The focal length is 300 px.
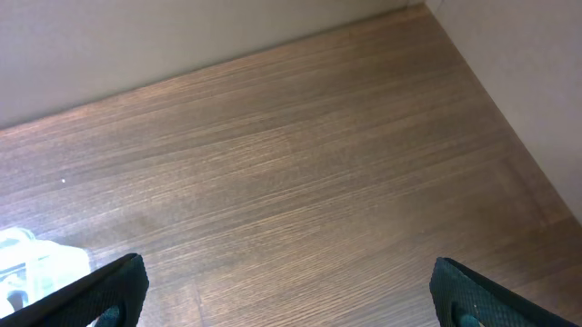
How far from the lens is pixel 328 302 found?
34.6 centimetres

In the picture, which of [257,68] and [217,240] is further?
[257,68]

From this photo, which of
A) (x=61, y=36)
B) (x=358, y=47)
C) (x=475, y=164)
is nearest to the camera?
(x=61, y=36)

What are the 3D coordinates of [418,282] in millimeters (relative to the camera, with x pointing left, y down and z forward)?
(-159, 146, 356)

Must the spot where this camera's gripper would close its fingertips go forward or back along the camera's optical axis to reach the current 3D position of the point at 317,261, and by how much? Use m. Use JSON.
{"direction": "forward", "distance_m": 0.267}

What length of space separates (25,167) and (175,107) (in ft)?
0.69

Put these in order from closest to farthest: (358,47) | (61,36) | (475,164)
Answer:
1. (61,36)
2. (475,164)
3. (358,47)

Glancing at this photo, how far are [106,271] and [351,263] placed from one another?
1.068 ft

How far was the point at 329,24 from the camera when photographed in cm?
47.8

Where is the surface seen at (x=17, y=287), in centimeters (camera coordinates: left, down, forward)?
(31.4, 14.5, 34.0)

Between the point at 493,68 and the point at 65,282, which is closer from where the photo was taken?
the point at 65,282

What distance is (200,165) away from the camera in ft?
1.31

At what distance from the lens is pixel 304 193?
1.280 ft

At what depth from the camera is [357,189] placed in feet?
1.29

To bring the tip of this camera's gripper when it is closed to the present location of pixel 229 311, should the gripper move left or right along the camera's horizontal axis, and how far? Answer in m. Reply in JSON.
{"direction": "left", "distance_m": 0.068}

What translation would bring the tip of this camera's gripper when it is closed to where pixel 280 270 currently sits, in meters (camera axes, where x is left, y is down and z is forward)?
(0.009, 0.096, 0.262)

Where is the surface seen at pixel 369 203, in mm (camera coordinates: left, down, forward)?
(-107, 55, 388)

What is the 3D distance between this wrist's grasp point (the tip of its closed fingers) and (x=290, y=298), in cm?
28.1

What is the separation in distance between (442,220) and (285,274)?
216mm

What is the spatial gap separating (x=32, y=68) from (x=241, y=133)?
26.0cm

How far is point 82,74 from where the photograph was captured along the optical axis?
0.39 meters

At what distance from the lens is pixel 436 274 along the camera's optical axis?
0.302 ft

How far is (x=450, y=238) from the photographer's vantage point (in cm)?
37.6

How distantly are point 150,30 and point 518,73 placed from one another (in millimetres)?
491

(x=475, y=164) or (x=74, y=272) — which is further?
(x=475, y=164)

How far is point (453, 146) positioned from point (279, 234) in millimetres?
276

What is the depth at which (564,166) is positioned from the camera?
1.263ft
